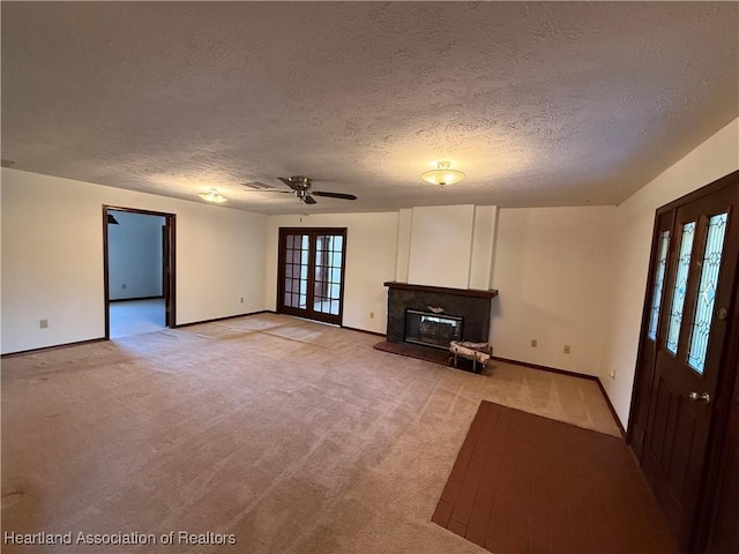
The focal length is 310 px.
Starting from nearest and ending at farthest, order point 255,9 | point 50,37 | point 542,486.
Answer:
point 255,9 → point 50,37 → point 542,486

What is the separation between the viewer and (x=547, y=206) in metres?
4.19

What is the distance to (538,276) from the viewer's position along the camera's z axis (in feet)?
14.3

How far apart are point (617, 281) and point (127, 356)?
6.14 m

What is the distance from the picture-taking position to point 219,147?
94.1 inches

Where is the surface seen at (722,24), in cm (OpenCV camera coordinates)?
(111, -80, 96)

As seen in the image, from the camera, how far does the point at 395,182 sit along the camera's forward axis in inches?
129

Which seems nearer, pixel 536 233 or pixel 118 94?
pixel 118 94

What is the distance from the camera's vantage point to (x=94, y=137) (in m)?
2.33

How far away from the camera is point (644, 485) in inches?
83.0

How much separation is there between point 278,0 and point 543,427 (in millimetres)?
3452

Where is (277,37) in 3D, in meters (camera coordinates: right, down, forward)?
(-0.34, -0.88, 1.12)

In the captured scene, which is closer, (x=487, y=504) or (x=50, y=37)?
(x=50, y=37)

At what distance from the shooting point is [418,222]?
16.1ft

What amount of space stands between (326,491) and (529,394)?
8.62 ft

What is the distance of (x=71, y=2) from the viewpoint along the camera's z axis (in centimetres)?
100

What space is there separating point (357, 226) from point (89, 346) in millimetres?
4451

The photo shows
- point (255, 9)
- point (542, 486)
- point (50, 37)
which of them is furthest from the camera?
point (542, 486)

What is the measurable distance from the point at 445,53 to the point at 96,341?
5628 mm

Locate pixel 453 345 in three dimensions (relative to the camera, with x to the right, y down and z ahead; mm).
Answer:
(1154, 947, 4207)

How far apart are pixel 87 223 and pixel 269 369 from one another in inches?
130

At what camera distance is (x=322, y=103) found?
63.4 inches
